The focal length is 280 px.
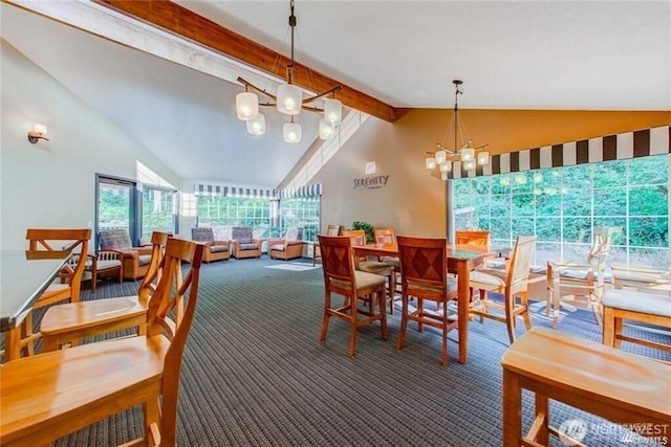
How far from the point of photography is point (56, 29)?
11.8 ft

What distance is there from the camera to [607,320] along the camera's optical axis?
200 centimetres

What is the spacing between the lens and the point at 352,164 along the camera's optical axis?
22.5 ft

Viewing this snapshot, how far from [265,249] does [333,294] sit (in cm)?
525

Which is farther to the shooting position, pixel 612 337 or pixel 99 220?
pixel 99 220

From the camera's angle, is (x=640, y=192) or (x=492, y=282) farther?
(x=640, y=192)

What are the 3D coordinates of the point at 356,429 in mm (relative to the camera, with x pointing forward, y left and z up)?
(1562, -119, -1147)

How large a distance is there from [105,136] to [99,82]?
3.25 ft

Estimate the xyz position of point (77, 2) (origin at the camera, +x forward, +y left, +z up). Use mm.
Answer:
(2990, 2746, 2350)

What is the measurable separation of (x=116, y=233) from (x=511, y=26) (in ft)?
21.3

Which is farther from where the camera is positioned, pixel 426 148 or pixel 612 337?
pixel 426 148

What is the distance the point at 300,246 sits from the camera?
8.25 m

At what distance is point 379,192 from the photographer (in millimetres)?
6207

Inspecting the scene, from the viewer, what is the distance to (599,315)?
3.05m

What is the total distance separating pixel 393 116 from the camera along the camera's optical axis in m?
5.73

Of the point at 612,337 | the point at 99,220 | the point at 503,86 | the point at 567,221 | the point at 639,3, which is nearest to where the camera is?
the point at 639,3

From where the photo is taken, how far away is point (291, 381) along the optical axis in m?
2.02

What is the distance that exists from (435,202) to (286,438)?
14.4ft

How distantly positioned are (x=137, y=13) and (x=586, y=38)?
3642 mm

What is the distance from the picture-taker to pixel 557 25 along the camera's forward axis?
1.89 metres

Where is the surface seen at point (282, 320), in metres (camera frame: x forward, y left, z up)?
(3.22, 0.61, -1.12)

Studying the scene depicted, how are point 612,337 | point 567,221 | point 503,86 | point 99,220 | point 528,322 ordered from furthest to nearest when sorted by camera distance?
point 99,220
point 567,221
point 503,86
point 528,322
point 612,337

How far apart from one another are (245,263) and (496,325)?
237 inches
